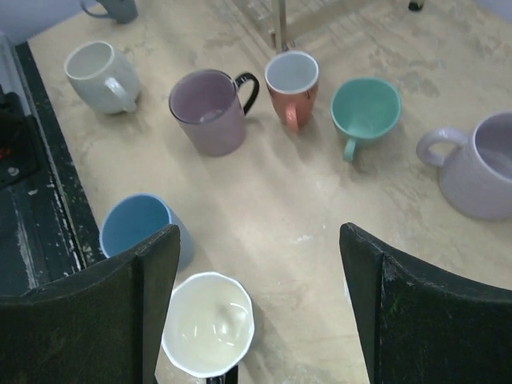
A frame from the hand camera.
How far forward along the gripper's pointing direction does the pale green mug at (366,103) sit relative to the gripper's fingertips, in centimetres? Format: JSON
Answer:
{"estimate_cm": 28.6}
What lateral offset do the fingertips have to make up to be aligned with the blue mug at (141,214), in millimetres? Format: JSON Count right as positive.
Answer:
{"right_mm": -136}
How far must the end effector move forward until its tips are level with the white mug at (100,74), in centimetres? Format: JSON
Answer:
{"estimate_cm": 33.8}
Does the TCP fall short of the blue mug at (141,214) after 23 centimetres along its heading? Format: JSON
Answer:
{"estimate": false}
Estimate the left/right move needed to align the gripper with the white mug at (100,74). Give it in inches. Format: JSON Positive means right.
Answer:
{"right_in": -9.1}
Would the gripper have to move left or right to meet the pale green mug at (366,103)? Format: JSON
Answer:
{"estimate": "right"}
